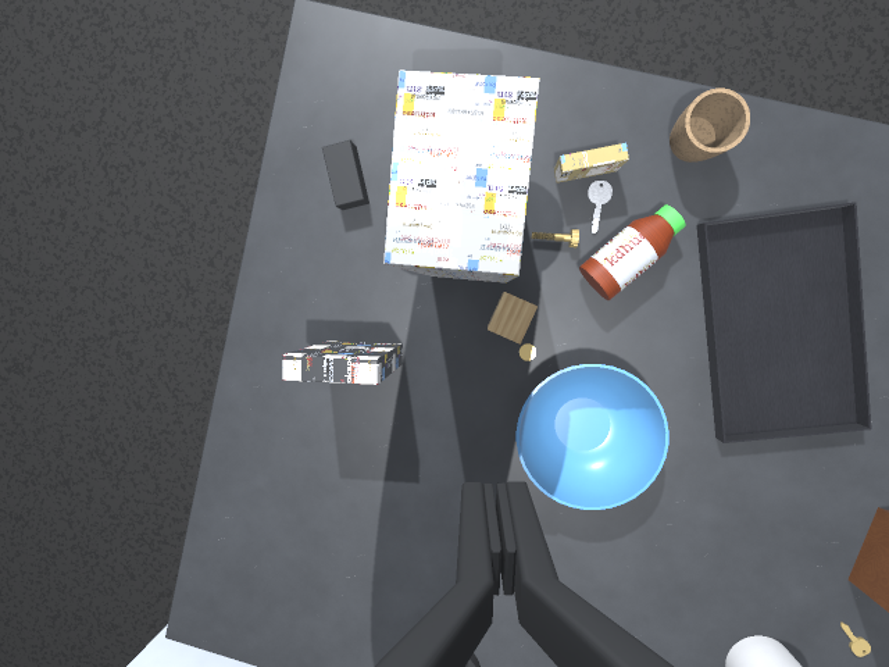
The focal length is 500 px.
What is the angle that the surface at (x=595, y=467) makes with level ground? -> 40°.
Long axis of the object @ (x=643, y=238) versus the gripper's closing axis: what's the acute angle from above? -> 40°.
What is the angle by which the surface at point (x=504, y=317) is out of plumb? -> 90°.
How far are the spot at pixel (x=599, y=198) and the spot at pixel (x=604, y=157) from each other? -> 2 inches.
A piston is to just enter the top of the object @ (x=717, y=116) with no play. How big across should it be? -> 2 inches.
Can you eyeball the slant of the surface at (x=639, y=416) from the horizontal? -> 52°.
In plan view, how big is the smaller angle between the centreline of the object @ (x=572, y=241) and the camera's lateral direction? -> 5°.
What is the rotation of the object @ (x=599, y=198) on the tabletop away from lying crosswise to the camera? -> 89°.
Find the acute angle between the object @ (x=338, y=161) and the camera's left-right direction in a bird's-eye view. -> 77°.
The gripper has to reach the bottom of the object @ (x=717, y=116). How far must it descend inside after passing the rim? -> 2 inches.
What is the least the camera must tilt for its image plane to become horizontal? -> 7°.
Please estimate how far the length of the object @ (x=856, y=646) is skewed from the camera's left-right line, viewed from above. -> 53°.
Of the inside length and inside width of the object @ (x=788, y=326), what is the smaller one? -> 6 inches.
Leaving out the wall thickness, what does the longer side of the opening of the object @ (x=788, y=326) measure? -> 9 inches.
